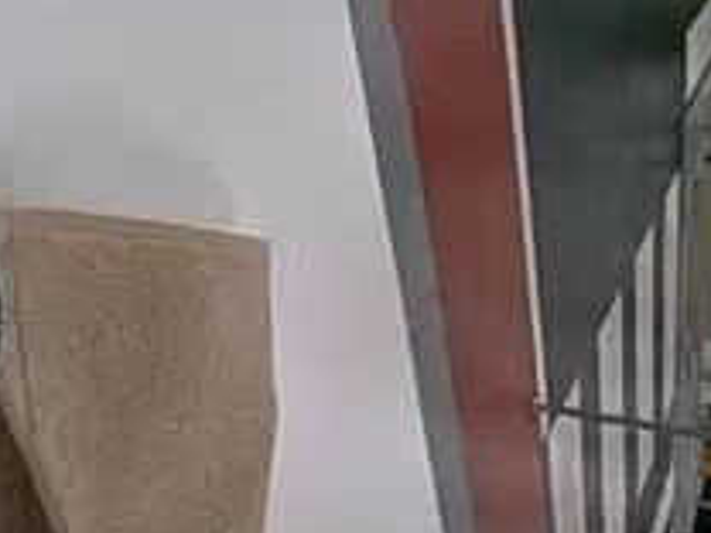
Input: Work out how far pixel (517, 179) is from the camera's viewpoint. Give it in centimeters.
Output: Maybe 323.3cm.
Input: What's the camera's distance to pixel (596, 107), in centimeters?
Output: The camera is 419.1cm from pixel (596, 107).
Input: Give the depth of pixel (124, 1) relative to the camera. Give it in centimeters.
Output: Looks like 31.7cm.
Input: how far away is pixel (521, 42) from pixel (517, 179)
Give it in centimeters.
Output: 53.8cm
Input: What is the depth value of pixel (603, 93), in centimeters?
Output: 429.6cm.
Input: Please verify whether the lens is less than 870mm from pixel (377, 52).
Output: No.
